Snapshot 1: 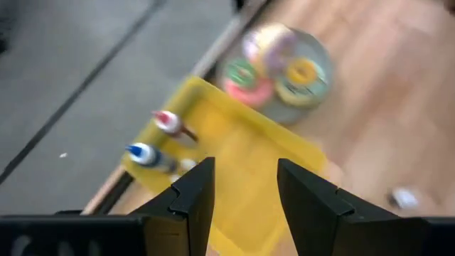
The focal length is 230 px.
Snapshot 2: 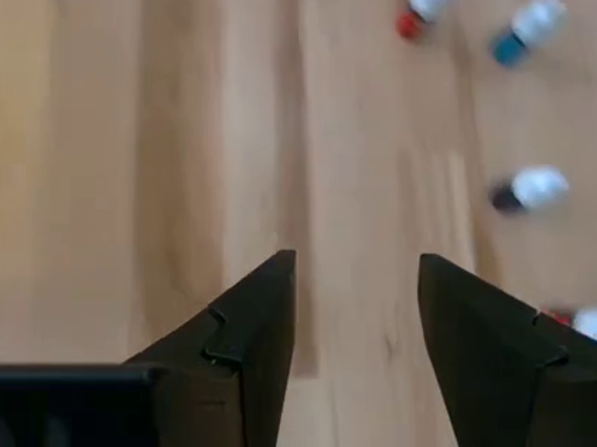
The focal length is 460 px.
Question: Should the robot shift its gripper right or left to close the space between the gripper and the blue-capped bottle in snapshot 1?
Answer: Left

